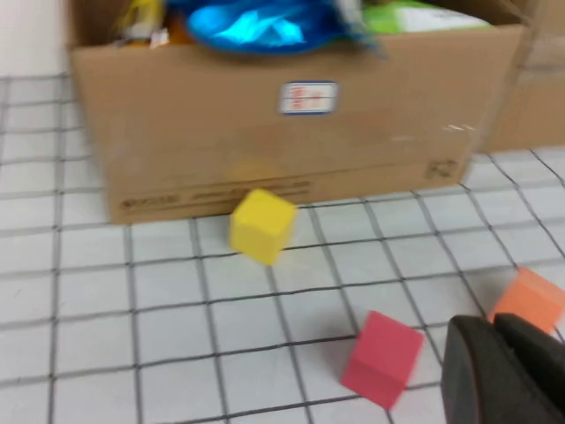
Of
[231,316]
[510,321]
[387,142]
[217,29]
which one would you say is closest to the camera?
[510,321]

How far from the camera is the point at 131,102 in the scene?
0.319 meters

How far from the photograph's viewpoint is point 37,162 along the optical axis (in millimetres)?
449

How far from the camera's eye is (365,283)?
397mm

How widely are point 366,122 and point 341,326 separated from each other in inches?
5.77

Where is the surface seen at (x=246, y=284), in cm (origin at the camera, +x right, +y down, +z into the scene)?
(-2.3, 4.7, 38.4)

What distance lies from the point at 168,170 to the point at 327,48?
0.445 feet

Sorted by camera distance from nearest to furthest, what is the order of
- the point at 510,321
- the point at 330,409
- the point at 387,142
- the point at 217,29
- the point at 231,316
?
the point at 510,321 < the point at 217,29 < the point at 330,409 < the point at 231,316 < the point at 387,142

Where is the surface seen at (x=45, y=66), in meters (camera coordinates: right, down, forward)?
(-0.228, -0.149, 0.526)

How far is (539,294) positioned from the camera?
0.349 meters

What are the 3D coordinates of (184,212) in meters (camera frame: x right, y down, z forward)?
(-0.073, -0.005, 0.411)

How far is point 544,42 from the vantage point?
1.376 ft

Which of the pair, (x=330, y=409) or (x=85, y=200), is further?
(x=85, y=200)

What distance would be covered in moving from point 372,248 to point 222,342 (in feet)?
0.471

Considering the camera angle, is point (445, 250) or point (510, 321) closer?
point (510, 321)

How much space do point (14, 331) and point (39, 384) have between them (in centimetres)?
4.3

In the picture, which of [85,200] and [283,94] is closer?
[283,94]

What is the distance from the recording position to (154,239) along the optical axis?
40.3cm

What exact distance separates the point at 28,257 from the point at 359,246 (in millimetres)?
244

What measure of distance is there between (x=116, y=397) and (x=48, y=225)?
0.498 ft

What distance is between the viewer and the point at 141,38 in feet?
1.196

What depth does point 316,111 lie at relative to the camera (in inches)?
14.35

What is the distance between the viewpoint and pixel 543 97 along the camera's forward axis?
1.520 feet
